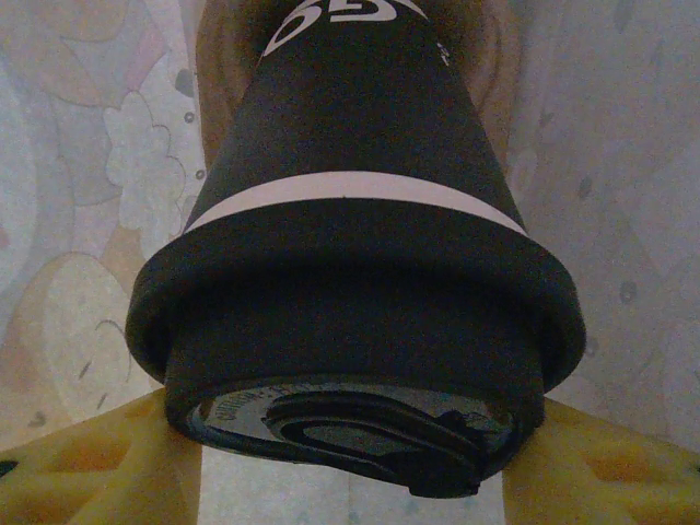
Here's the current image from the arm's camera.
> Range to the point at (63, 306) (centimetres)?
24.2 centimetres or so.
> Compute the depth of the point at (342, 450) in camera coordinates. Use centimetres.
It's roughly 9.0 centimetres from the lens.
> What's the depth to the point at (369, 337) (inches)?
It's 2.4 inches away.
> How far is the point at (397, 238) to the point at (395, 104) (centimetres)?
Looks like 3.9 centimetres.
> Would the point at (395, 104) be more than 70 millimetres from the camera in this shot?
yes
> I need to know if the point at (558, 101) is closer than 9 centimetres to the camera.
no
